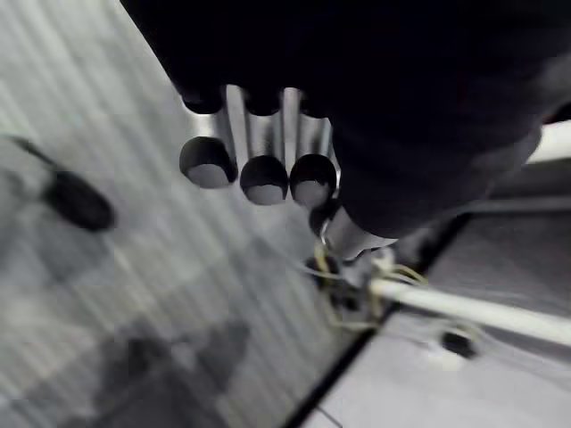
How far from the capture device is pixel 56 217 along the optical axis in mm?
478

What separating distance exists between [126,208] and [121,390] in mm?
359

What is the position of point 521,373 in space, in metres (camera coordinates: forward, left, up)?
(0.566, -0.478, -0.315)

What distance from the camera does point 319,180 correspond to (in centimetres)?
11.9

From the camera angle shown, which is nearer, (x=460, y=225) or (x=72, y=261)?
(x=72, y=261)

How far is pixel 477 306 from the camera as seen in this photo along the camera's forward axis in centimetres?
61.8

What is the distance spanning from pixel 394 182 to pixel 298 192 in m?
0.054

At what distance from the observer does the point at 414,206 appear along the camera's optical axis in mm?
87

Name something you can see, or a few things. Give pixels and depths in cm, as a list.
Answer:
- grey floor (81, 107): 49.9 cm

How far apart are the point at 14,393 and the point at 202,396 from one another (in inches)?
13.12

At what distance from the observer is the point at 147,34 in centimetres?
6.9

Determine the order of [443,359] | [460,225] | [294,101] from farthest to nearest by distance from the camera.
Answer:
1. [460,225]
2. [443,359]
3. [294,101]

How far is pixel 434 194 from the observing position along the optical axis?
0.080m

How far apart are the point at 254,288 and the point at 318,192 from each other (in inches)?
24.05

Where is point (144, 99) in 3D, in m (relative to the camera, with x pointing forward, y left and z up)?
(0.566, 0.310, 0.258)

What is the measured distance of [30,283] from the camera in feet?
1.496

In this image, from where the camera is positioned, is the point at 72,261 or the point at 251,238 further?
the point at 251,238

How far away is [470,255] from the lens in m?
0.959
